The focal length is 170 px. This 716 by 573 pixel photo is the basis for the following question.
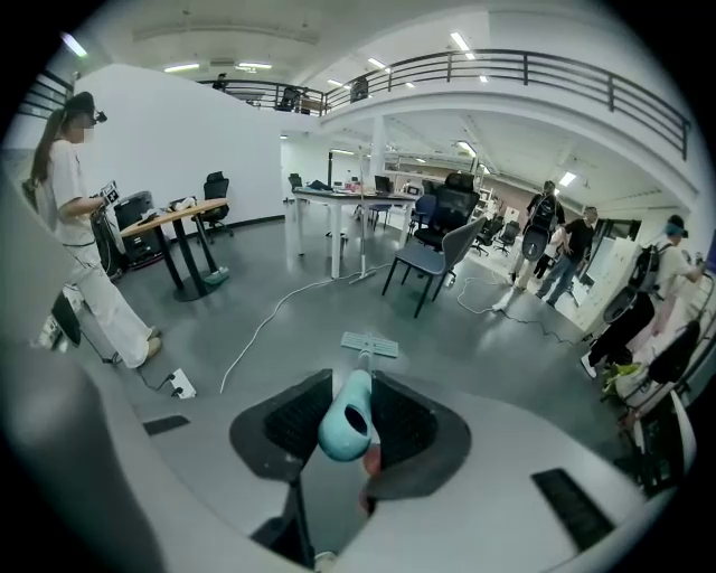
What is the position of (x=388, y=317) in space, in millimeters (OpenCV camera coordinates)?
(226, 229, 1231)

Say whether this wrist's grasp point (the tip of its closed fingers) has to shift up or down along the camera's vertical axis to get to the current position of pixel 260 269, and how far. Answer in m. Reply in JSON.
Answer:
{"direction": "up", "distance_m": 0.230}

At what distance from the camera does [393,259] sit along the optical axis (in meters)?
2.034

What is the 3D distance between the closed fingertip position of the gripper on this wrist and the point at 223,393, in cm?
97.1

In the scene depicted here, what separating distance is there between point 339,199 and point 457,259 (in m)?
0.905

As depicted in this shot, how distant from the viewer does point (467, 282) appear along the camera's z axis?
185.0cm

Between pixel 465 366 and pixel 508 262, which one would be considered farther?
pixel 508 262

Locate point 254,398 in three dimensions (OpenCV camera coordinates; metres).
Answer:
(-0.497, 0.540, 0.648)

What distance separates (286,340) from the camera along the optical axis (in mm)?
959

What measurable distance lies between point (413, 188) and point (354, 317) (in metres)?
2.787

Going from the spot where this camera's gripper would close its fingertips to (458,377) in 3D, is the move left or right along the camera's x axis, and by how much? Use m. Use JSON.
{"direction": "right", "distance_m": 0.601}

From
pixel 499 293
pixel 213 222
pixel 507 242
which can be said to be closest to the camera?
pixel 499 293

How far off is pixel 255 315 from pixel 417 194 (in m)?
3.164

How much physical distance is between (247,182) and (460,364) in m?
3.657

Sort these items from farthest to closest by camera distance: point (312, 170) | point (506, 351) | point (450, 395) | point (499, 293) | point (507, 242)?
point (312, 170) > point (507, 242) > point (499, 293) > point (506, 351) > point (450, 395)

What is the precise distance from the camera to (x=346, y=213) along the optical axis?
3.773m

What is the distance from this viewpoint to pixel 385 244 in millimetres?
2410

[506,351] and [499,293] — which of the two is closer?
[506,351]

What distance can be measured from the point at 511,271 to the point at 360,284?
97.32 inches

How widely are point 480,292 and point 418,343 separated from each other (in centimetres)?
123.7

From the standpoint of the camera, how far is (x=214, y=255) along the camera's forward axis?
67.89 inches

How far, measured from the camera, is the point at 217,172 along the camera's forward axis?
6.133 ft

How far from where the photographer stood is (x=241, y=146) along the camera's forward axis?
191.1 centimetres

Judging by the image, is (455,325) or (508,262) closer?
(455,325)

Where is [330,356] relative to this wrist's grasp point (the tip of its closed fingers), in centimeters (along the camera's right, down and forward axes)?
(-15.0, 34.5, 80.8)

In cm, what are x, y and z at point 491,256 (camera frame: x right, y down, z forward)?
(276.4, -61.5, 295.2)

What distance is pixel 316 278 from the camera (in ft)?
5.074
